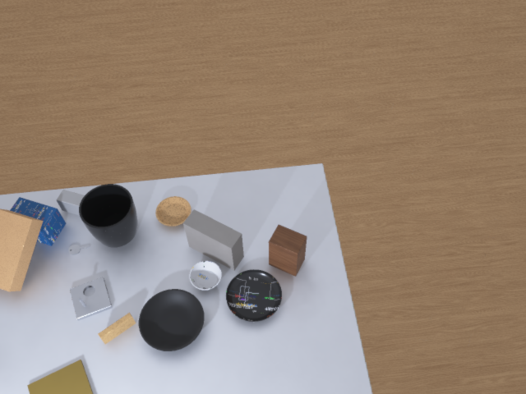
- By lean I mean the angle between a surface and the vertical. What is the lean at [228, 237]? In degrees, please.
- About 90 degrees.
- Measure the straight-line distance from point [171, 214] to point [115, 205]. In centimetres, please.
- About 12.5 centimetres.
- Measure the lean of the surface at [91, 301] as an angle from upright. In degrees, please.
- About 90 degrees.
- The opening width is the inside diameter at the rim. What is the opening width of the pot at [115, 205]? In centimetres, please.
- About 10.4 centimetres.
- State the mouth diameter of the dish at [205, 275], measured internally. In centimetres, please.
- About 6.3 centimetres.
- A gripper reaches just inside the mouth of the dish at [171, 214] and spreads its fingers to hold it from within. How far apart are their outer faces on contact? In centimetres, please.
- About 7.3 centimetres.
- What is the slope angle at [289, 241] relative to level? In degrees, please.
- About 0 degrees.
